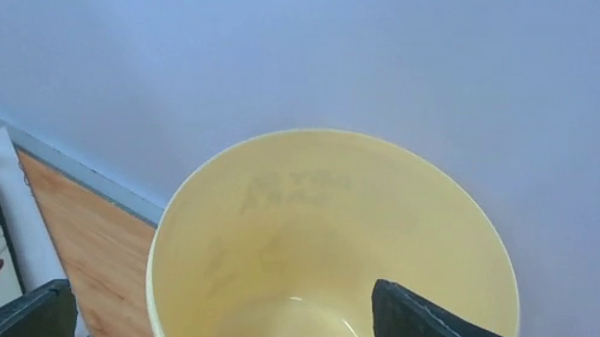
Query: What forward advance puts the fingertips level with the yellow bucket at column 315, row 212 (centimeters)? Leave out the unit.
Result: 22.3
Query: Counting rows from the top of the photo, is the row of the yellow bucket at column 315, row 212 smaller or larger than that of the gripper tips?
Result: smaller
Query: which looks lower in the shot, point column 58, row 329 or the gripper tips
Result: point column 58, row 329
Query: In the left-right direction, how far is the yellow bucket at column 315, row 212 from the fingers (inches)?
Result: 3.3 to the right
